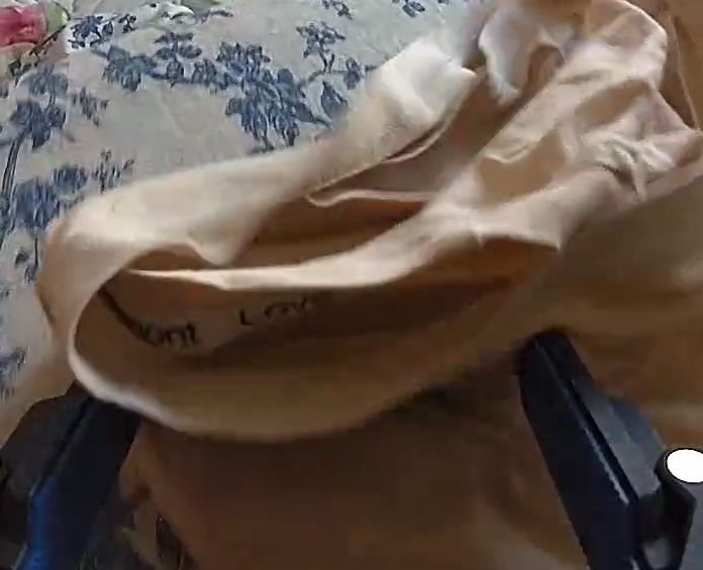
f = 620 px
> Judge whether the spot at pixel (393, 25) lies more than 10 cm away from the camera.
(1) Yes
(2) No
(1)
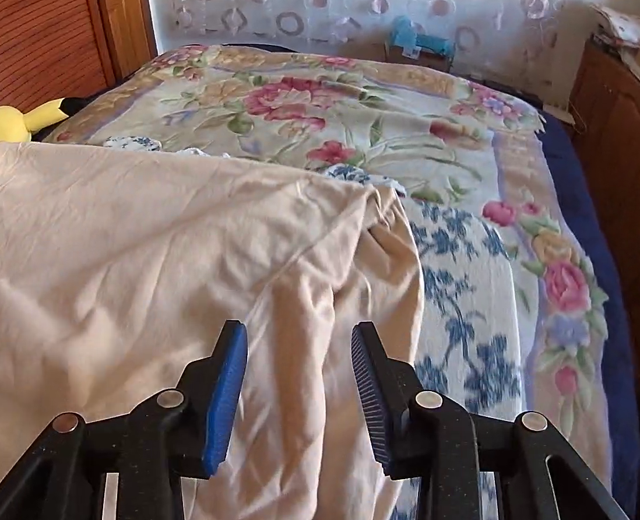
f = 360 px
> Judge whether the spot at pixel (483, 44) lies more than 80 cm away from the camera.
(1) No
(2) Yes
(2)
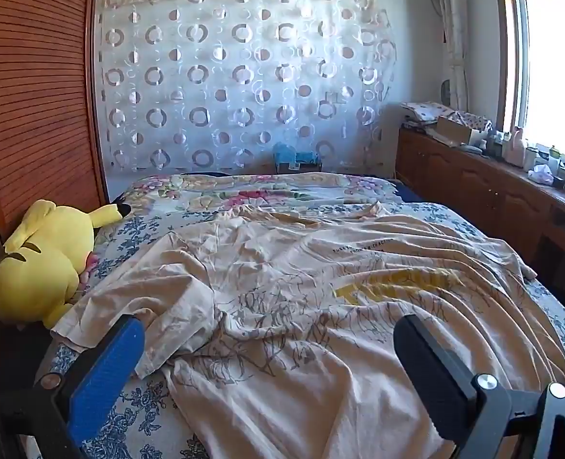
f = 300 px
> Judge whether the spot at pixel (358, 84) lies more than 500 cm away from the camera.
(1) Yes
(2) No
(2)
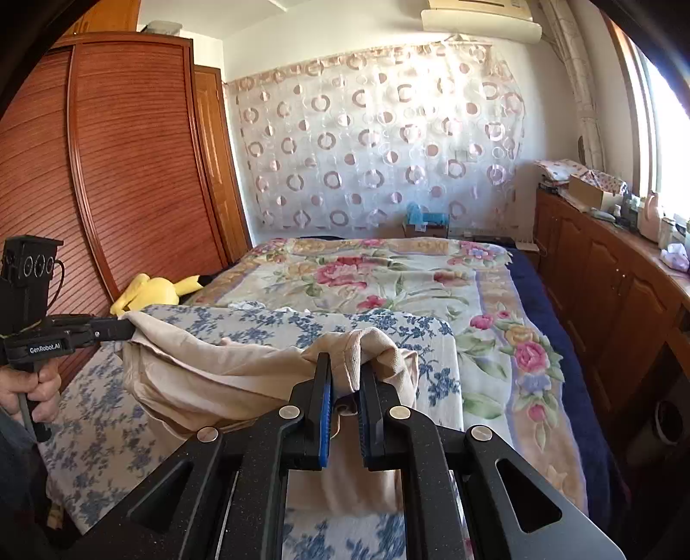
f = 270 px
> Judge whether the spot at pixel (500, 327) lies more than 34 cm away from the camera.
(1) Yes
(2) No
(1)
